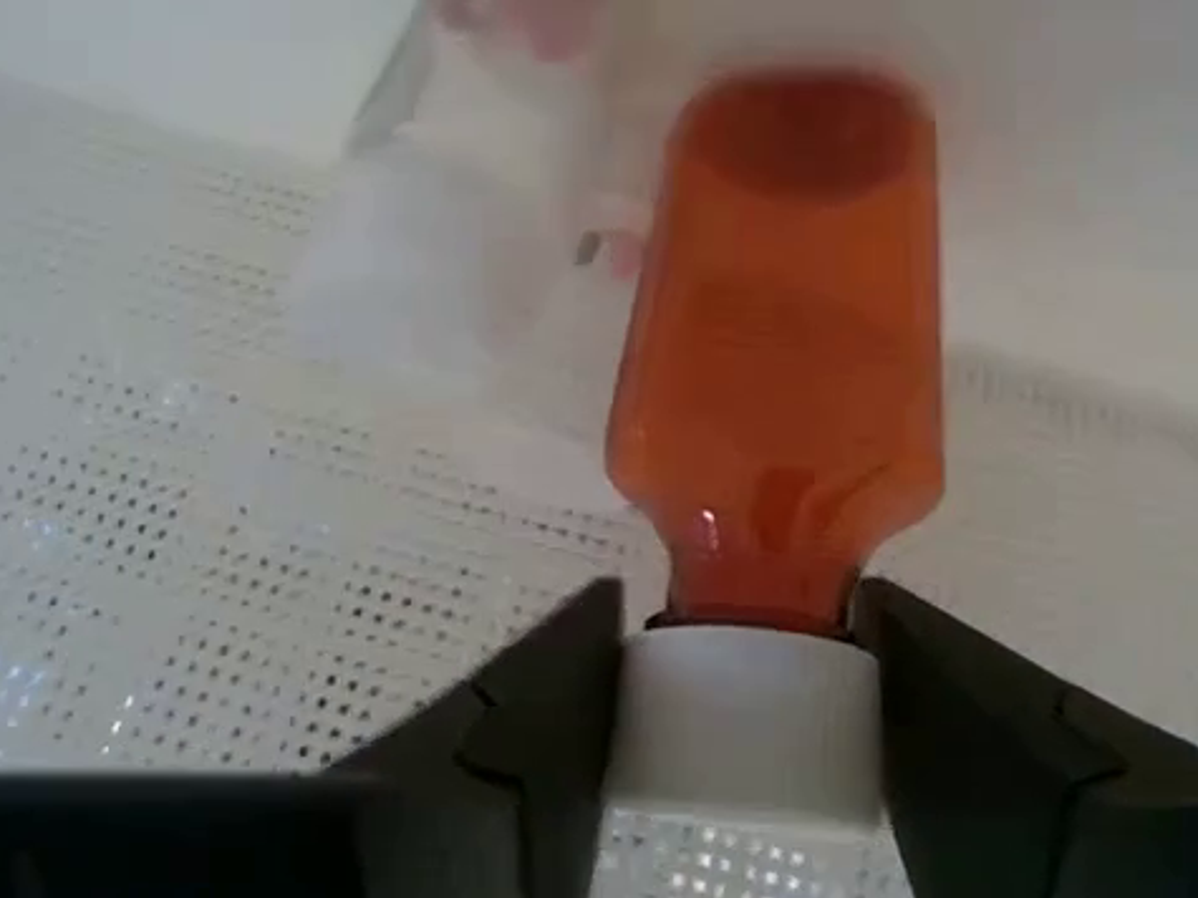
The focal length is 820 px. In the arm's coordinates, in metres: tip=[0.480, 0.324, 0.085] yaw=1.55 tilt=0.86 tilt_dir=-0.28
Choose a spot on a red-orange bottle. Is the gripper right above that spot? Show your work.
Red-orange bottle: pixel (780, 329)
Spot straight below the gripper: (844, 200)
Offset right in the picture ≈ -0.004 m
Offset up in the picture ≈ 0.024 m (measured in the arm's xy plane; from this camera angle, the point appears below the landing spot)
Picture right, in the arm's axes = (cos(yaw), sin(yaw)) = (cos(1.55), sin(1.55)) = (0.021, 1.000)
Picture up, in the arm's axes = (-sin(yaw), cos(yaw)) = (-1.000, 0.021)
Move = offset right × picture right + offset up × picture up = -0.004 × (0.021, 1.000) + 0.024 × (-1.000, 0.021) = (-0.024, -0.003) m
Goal = tip + move = (0.480, 0.324) + (-0.024, -0.003) = (0.456, 0.321) m
Length of the move = √((-0.024)² + (-0.003)²) = 0.024 m
Lined up (within 0.02 m)? 0.024 ≥ 0.02, so no
